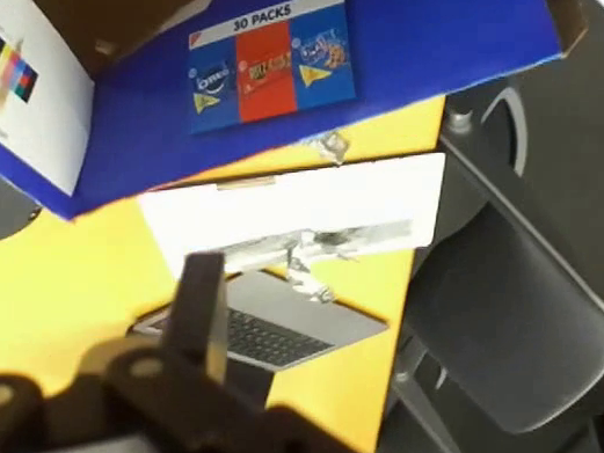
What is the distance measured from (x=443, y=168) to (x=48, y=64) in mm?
520

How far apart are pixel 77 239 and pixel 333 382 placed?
2.002 feet

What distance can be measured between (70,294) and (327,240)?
31.6 centimetres

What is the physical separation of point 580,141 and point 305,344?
157.9 centimetres

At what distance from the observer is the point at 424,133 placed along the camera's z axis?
31.13 inches

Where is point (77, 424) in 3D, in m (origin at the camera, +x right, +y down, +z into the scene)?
(-0.030, 0.026, 0.114)

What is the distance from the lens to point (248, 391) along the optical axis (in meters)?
1.224

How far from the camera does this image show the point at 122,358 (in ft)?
0.385

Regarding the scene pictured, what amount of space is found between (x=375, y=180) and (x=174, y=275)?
28.3cm

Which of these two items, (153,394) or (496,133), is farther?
(496,133)

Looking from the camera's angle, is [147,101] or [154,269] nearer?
[147,101]

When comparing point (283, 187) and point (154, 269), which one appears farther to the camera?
point (154, 269)

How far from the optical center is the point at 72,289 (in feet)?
3.236

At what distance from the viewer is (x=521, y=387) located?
1.029 metres

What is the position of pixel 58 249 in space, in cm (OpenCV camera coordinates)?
(-25.9, 2.4, 90.7)

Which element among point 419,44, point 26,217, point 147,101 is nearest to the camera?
point 419,44

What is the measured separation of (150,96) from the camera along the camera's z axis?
412 mm

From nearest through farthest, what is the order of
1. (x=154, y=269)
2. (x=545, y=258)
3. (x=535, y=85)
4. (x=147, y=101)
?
(x=147, y=101) < (x=545, y=258) < (x=154, y=269) < (x=535, y=85)

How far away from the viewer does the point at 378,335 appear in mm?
1181

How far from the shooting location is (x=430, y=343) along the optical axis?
1157mm

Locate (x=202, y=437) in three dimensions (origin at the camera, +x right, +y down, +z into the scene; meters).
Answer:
(-0.011, 0.023, 0.096)

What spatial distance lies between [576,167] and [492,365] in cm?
168.1

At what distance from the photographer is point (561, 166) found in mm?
2563
